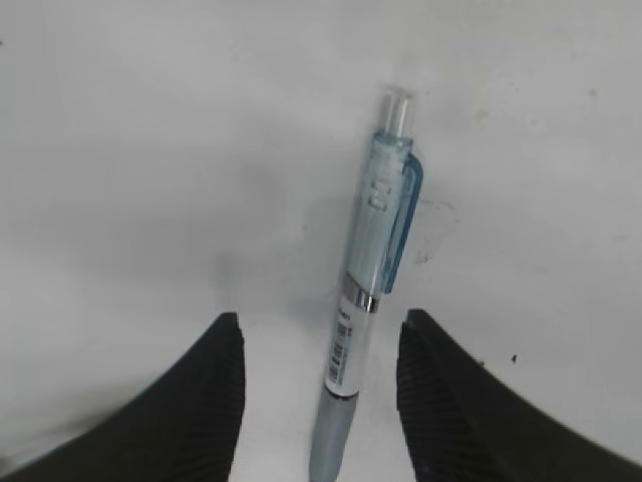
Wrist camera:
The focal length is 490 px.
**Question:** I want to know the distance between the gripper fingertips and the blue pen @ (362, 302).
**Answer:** 0.029 m

